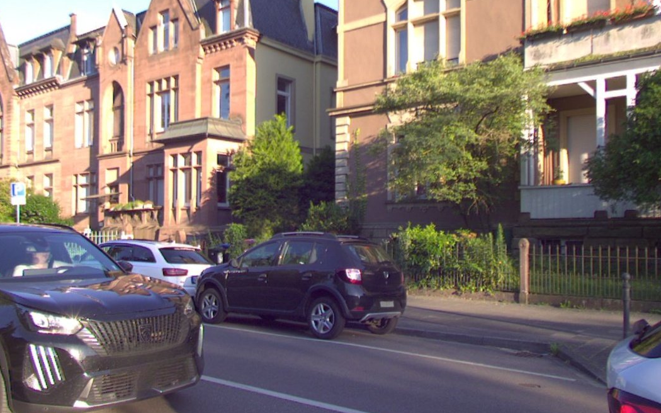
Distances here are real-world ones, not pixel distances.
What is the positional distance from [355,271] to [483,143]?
9142 millimetres

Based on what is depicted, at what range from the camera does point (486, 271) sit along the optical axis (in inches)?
562

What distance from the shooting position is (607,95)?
55.1 feet

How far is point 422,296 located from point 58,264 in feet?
33.2

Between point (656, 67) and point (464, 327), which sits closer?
point (464, 327)

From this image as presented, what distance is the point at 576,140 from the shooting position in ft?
63.2

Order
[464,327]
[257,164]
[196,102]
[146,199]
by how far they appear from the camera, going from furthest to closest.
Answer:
[146,199] → [196,102] → [257,164] → [464,327]

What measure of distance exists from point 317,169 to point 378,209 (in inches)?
226

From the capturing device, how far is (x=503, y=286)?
46.1 feet

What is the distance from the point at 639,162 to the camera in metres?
13.1

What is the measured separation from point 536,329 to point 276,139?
15.2m

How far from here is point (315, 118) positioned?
102 feet

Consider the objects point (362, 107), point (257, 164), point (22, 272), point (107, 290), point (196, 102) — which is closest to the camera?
point (107, 290)

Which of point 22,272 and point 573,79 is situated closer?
point 22,272

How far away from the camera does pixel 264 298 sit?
33.2 feet

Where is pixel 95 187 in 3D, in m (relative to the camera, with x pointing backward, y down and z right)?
(-33.85, -1.01, -13.03)

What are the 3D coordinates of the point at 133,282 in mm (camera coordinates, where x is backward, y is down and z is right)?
(-5324, 648, -1710)

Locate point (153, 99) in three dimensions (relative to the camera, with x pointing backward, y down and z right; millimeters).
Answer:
(-30611, -5175, -8743)

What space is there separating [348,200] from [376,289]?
12.7 metres

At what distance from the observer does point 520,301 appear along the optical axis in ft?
44.9

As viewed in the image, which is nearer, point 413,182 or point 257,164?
point 413,182

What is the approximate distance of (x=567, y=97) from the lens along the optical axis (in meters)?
19.3

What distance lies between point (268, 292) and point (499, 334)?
376cm
